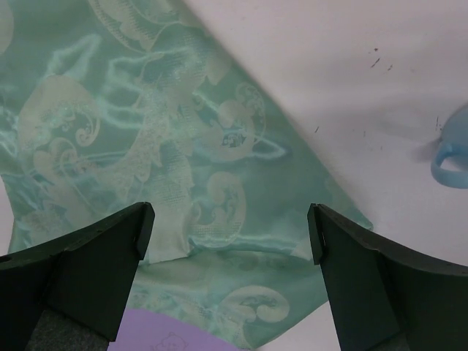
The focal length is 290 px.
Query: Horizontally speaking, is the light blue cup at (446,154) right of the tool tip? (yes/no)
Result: yes
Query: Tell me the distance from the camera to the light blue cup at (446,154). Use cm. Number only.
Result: 25.3
